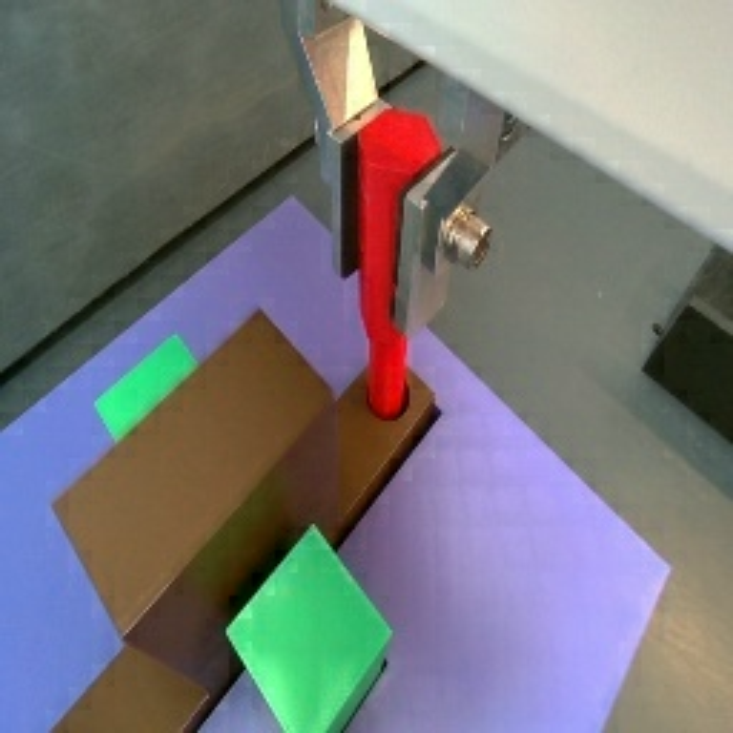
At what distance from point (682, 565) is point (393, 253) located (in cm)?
20.8

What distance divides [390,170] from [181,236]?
0.246 meters

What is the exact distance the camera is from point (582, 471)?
25.0 centimetres

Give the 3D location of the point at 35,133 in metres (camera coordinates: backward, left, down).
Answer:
(-0.267, 0.194, -0.107)

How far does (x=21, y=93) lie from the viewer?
0.262 m

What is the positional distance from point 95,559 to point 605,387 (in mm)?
276

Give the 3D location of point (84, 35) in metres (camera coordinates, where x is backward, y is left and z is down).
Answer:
(-0.276, 0.170, -0.156)

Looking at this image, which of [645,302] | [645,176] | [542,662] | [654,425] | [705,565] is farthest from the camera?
[645,302]

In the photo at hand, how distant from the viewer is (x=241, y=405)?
0.109m

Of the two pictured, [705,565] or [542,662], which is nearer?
[542,662]

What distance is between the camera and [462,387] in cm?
20.8

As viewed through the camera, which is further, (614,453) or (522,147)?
(522,147)

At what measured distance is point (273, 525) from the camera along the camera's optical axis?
0.383 feet

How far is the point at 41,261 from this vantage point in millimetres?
273

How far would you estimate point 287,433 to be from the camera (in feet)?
0.349

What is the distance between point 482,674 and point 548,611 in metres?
0.032

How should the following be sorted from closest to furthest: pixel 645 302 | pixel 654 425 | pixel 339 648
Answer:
pixel 339 648
pixel 654 425
pixel 645 302

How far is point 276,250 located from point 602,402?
204 millimetres

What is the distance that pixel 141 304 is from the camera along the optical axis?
294mm

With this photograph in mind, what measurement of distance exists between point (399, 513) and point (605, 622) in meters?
0.081

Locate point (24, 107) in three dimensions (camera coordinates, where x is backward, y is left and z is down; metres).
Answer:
(-0.263, 0.198, -0.117)

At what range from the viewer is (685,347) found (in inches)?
9.99

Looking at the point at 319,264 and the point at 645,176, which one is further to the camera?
the point at 319,264
